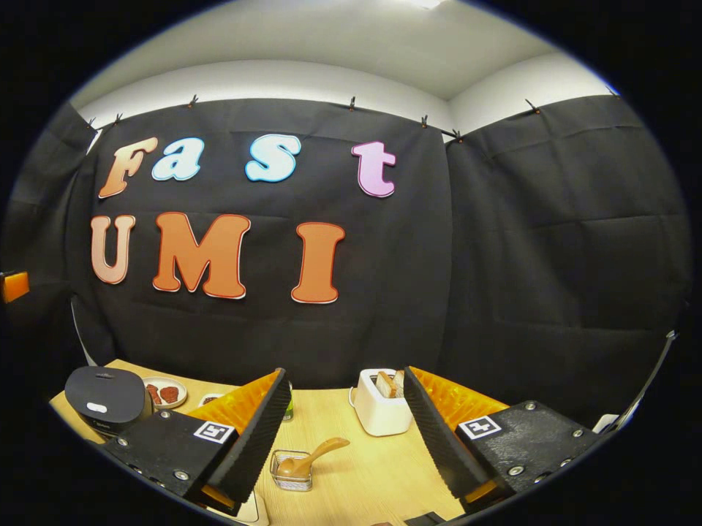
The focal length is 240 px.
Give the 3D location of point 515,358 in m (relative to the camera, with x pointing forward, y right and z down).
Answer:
(0.586, 0.561, 0.360)

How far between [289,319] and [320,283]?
0.183 m

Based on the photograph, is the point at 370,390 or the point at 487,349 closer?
the point at 370,390

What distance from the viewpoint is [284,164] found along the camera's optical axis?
0.760 meters

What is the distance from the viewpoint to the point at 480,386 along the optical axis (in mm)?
663

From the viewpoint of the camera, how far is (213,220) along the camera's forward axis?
2.254 ft

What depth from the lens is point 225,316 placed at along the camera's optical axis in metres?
0.713

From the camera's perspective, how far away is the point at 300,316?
2.594 ft

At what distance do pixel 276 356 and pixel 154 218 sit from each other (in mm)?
745

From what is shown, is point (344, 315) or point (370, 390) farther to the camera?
point (344, 315)

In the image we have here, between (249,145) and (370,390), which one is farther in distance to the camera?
(249,145)

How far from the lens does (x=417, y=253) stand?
896 mm

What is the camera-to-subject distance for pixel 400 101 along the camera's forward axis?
99.5cm

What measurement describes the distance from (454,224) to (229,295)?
951mm

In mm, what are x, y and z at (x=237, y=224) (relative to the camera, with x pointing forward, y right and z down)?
(710, -379, -148)

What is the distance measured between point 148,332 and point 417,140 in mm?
1503

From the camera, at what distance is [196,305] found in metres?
0.678
